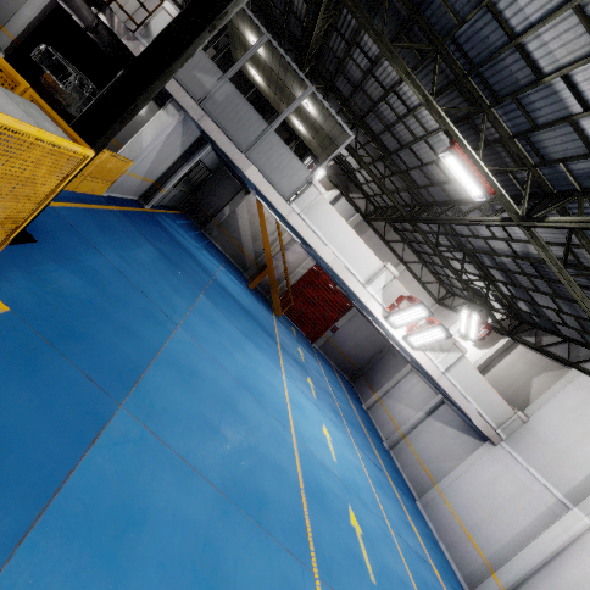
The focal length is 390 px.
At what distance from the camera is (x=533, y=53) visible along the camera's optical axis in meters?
7.56

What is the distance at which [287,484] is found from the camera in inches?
305

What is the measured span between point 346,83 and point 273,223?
10.9 metres

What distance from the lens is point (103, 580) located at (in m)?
3.42

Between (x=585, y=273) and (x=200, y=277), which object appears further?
(x=200, y=277)

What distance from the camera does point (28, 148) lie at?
3593 mm

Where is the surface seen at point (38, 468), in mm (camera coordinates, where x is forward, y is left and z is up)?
(3689, 2456, -1655)

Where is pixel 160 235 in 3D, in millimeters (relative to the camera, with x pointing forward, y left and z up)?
(14579, 5117, 2255)

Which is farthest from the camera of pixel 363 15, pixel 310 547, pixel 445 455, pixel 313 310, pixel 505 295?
pixel 313 310

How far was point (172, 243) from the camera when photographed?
15308 mm

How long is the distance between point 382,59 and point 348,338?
59.0 feet

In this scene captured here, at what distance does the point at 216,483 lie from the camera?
5.86 meters

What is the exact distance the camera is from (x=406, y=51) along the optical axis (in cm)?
1059

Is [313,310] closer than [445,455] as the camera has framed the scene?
No

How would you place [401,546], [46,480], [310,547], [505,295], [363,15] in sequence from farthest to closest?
[505,295]
[401,546]
[363,15]
[310,547]
[46,480]

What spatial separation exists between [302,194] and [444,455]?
12.5 metres

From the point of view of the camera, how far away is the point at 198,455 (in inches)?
236

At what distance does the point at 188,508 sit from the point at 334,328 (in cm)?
2161

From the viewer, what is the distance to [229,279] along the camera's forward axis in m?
19.5

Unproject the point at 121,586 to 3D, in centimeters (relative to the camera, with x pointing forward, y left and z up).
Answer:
(352, 157, -262)

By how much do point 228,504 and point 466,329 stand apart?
18721 mm

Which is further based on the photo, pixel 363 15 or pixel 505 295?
pixel 505 295

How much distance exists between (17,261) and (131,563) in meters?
4.64
